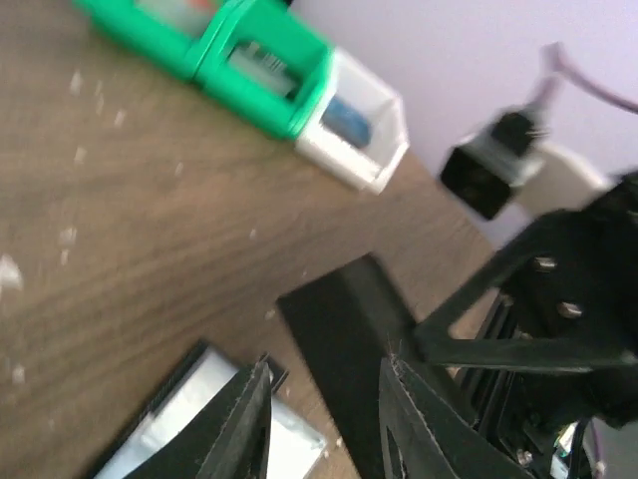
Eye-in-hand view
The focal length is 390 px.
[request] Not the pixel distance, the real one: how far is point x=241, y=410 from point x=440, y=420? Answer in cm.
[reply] 3.5 cm
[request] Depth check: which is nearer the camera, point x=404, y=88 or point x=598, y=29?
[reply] point x=598, y=29
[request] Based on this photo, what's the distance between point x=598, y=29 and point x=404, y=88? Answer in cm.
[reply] 29.6 cm
